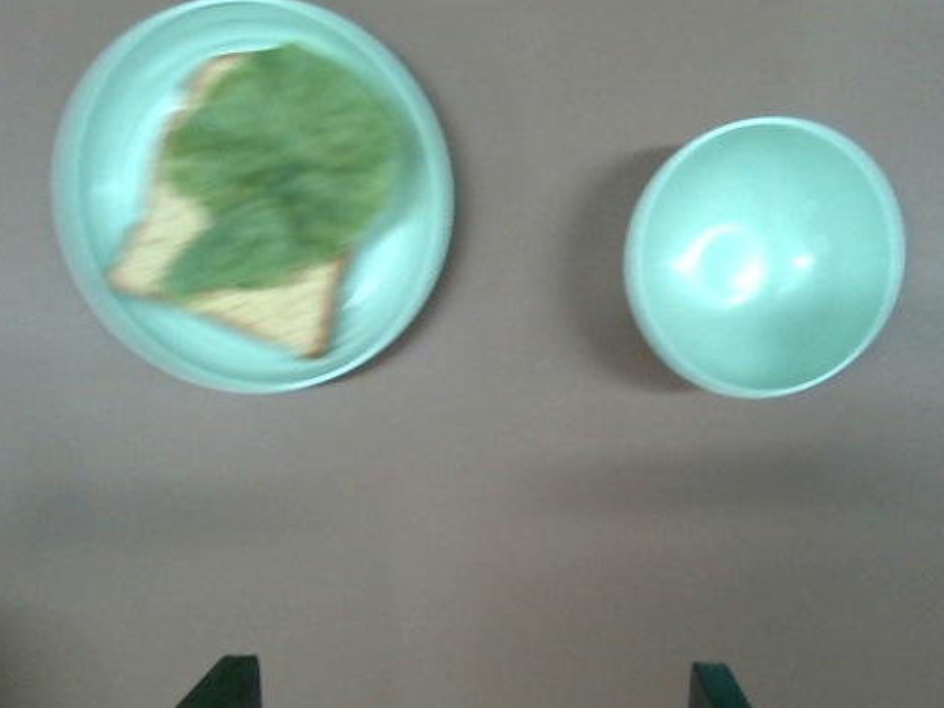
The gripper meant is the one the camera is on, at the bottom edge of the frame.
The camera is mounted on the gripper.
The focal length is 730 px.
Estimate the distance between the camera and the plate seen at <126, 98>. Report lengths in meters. Roughly 0.374 m.
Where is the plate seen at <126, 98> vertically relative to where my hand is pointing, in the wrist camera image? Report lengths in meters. Target offset 0.213 m up.
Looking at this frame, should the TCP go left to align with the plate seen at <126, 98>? yep
